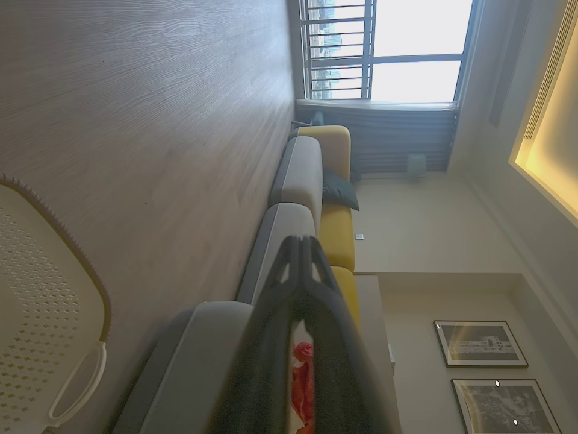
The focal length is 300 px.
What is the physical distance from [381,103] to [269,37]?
2.08 m

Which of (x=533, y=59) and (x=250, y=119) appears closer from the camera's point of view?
(x=250, y=119)

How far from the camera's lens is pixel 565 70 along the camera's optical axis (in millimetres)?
2599

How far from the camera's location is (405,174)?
410.9cm

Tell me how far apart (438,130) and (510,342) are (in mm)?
2651

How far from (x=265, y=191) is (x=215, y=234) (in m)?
0.87

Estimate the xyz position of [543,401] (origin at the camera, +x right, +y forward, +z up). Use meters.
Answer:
(1.962, 2.097, -1.429)

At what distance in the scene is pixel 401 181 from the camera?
399.8cm

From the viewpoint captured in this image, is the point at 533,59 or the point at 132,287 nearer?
the point at 132,287

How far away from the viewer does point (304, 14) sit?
10.832 feet

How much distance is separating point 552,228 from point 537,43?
195.3cm

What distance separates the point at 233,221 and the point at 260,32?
1359mm

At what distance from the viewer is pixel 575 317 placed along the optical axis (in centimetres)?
227.8

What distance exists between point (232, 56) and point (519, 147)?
10.937ft

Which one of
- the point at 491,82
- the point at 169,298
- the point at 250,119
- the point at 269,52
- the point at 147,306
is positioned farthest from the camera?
the point at 491,82

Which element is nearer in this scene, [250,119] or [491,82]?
[250,119]

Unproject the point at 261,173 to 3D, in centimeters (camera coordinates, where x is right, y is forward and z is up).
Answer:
(-18.6, 193.3, 29.0)

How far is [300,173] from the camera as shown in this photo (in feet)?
7.49

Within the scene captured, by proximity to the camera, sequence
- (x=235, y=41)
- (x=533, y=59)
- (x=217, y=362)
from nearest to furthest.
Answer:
1. (x=217, y=362)
2. (x=235, y=41)
3. (x=533, y=59)

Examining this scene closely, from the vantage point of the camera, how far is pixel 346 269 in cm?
232.8

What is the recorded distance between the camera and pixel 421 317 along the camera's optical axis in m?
2.71

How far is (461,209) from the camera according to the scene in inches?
136.70

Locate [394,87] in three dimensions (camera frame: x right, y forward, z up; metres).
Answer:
(1.467, 3.943, 1.819)
